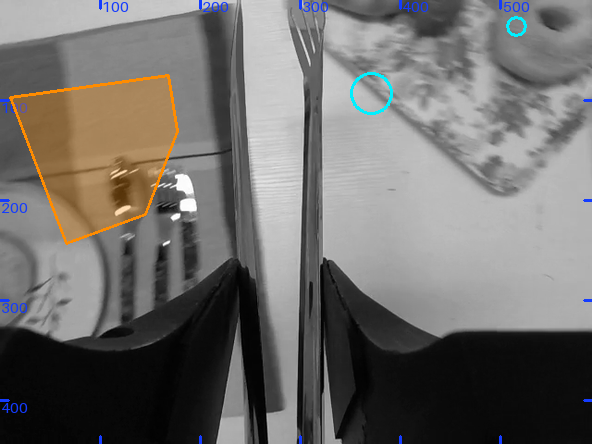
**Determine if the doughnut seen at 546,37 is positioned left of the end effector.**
no

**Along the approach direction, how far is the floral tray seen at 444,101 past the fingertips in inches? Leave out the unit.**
9.2

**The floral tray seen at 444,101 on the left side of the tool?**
no

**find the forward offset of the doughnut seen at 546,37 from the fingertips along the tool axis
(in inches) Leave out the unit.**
9.8

